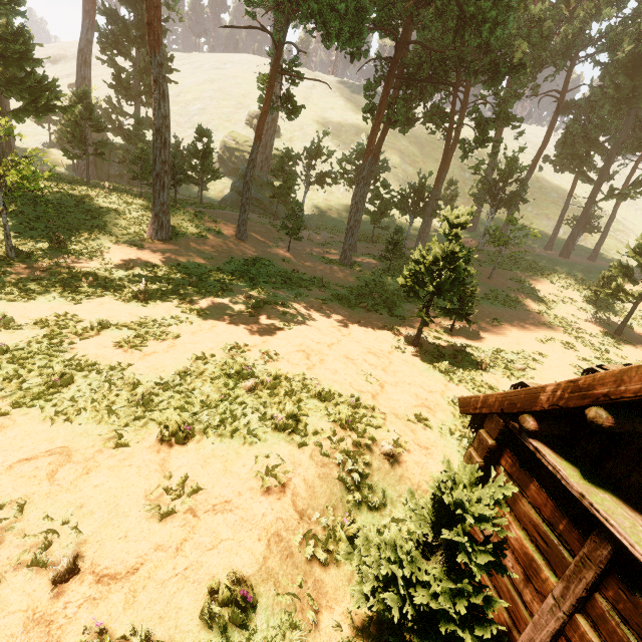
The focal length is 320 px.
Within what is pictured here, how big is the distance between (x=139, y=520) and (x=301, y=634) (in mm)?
2887

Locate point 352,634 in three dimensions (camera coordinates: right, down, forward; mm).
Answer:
(479, 4753, 4867)

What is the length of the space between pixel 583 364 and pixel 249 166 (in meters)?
22.1

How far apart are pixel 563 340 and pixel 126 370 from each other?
21.7 metres

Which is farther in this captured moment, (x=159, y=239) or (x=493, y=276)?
(x=493, y=276)

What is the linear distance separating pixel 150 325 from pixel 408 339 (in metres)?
10.9

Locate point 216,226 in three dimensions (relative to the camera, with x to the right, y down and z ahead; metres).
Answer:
(-7.48, -6.76, 22.91)

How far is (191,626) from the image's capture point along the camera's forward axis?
164 inches

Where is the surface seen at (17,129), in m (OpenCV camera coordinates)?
(-42.89, -27.01, 45.38)

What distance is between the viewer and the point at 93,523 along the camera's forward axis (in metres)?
4.83

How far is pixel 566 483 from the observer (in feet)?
11.7

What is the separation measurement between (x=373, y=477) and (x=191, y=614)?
4.08 metres

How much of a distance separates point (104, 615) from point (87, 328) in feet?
27.0

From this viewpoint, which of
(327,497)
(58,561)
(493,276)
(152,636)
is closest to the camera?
(152,636)

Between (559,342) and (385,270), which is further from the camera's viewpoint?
(385,270)

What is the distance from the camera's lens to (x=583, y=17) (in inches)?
1003

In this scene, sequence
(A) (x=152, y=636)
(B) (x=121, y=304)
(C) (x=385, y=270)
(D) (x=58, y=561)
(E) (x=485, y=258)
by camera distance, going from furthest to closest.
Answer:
(E) (x=485, y=258) → (C) (x=385, y=270) → (B) (x=121, y=304) → (D) (x=58, y=561) → (A) (x=152, y=636)

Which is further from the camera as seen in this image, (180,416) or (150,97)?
(150,97)

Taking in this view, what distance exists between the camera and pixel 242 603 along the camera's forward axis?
169 inches

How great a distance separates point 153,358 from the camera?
905cm

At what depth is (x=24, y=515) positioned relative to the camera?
4.73 metres

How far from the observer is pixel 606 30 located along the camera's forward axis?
990 inches

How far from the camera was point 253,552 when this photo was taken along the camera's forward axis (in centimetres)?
501
